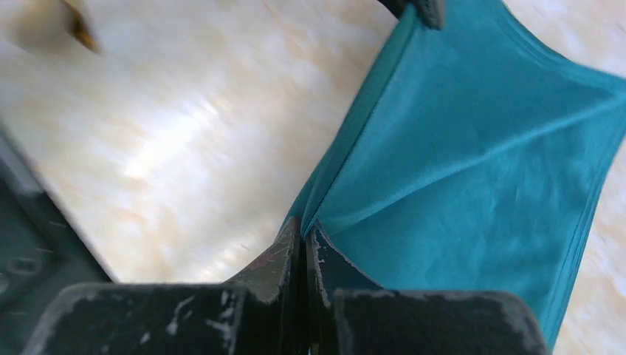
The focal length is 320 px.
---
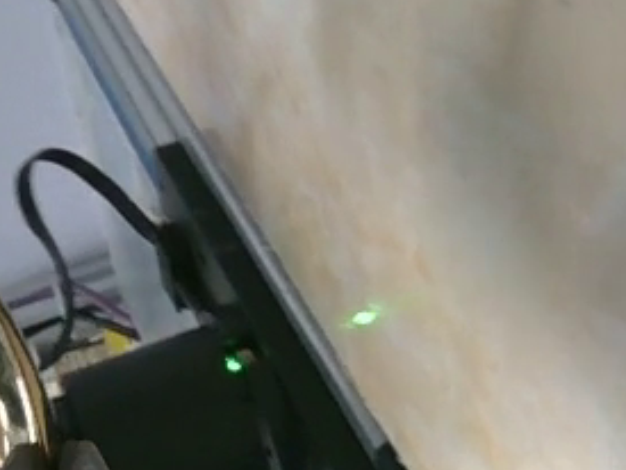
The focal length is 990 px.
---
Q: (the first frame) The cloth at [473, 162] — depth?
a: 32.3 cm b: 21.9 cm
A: b
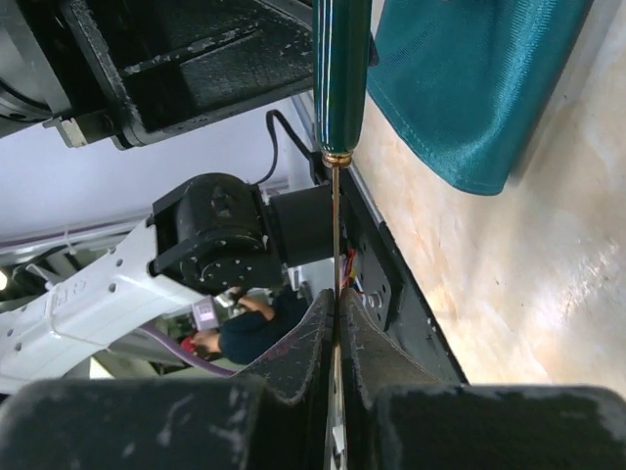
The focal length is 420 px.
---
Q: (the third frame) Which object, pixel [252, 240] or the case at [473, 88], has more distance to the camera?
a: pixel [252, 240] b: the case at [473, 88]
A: a
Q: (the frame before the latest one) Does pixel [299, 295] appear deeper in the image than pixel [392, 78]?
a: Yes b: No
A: a
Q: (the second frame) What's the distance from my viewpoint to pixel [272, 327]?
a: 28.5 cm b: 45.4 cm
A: a
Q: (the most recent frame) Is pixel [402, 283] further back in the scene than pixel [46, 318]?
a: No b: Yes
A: a
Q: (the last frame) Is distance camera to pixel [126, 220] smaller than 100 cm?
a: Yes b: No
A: a
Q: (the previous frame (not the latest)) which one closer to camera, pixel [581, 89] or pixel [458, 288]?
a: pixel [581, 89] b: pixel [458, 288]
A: a
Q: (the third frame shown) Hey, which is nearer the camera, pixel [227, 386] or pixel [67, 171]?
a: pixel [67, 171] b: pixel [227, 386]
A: b
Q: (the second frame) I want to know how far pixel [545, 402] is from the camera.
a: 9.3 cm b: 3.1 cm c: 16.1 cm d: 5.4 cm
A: c
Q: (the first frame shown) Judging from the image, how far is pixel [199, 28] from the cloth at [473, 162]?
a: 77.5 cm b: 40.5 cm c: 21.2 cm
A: c
